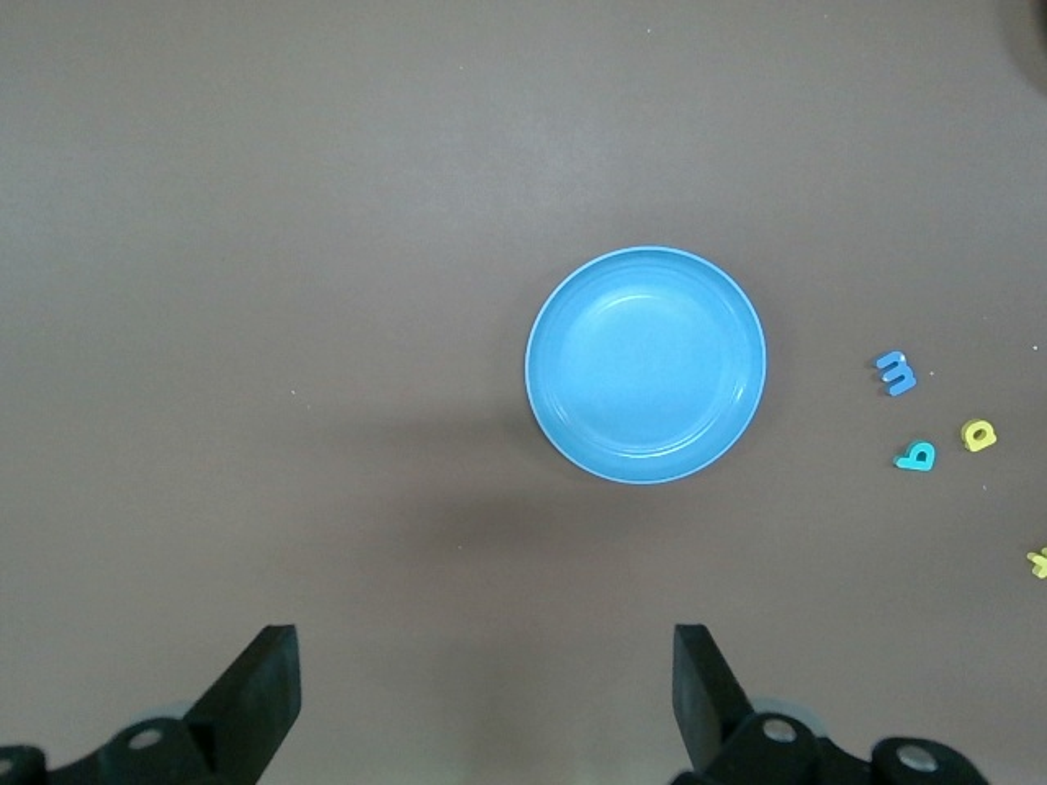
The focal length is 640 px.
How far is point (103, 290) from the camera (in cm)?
53.3
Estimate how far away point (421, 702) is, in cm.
60.4
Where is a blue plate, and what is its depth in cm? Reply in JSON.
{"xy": [645, 372], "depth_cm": 53.6}
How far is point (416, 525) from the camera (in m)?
0.570
